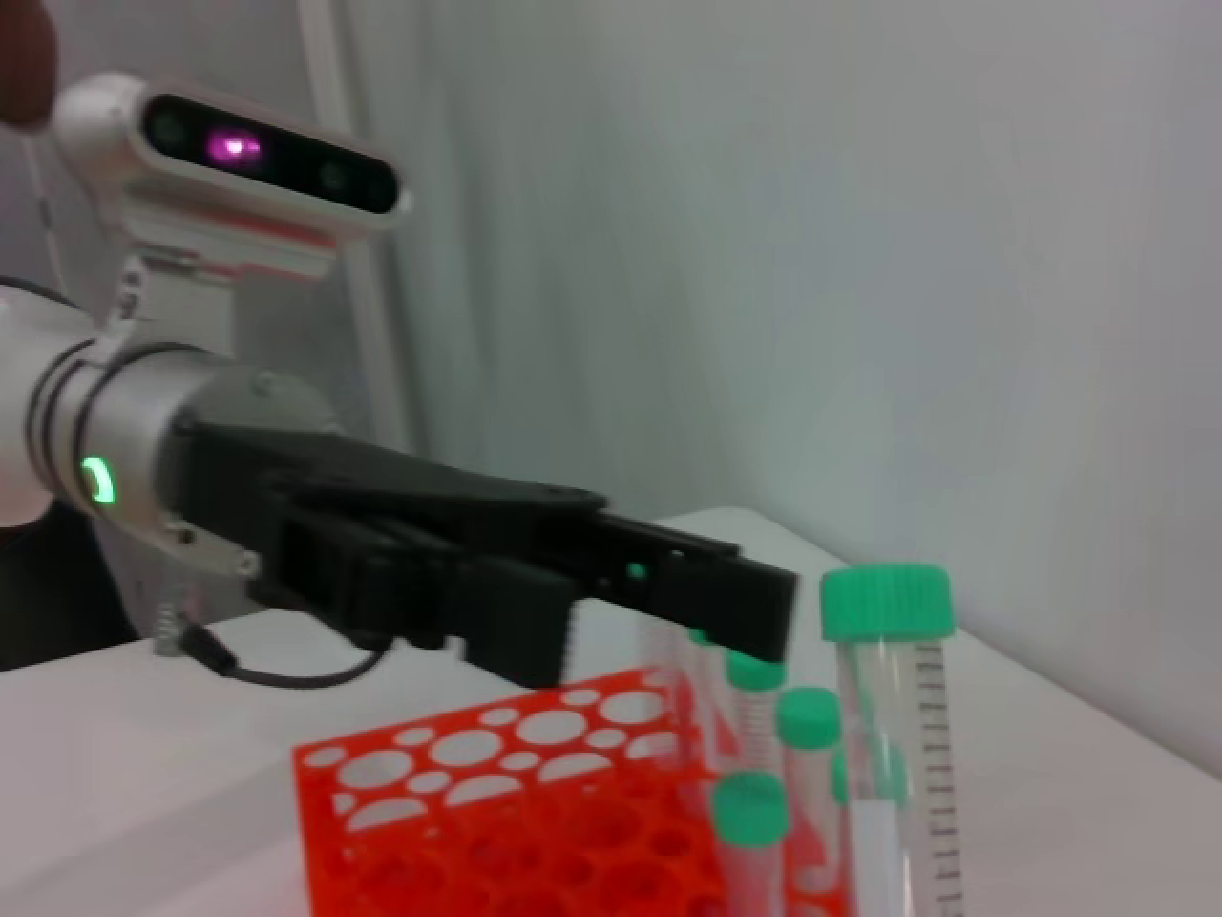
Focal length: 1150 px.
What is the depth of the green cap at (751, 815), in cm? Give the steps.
Physical size ≈ 1.9 cm
Opposite edges: (746, 773), (755, 847)
Size in the image = √((755 − 746)² + (847 − 773)²) = 75 px
Distance = focal length × physical size / size in the image = 1150 × 1.9 / 75 = 29.1 cm
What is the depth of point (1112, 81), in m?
0.485
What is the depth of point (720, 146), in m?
0.769
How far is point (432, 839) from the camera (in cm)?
42.2
